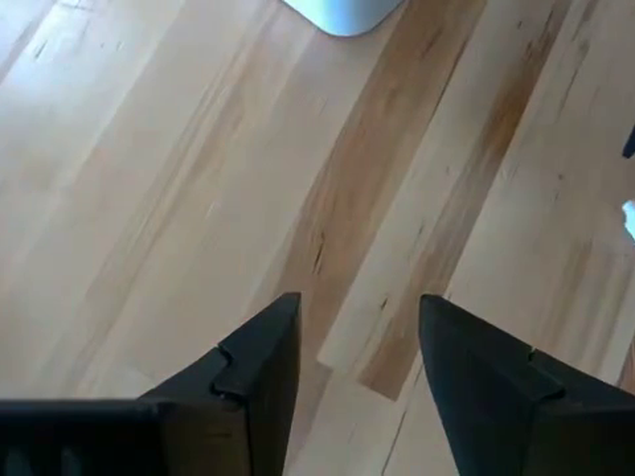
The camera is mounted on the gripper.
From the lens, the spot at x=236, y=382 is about 6.2 centimeters away.
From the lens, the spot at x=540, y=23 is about 25.6 centimeters away.
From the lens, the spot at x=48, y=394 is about 24.3 centimeters away.
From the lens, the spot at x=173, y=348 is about 24.1 centimeters away.
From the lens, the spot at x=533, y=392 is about 6.1 centimeters away.
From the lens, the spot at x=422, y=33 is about 26.4 centimeters away.
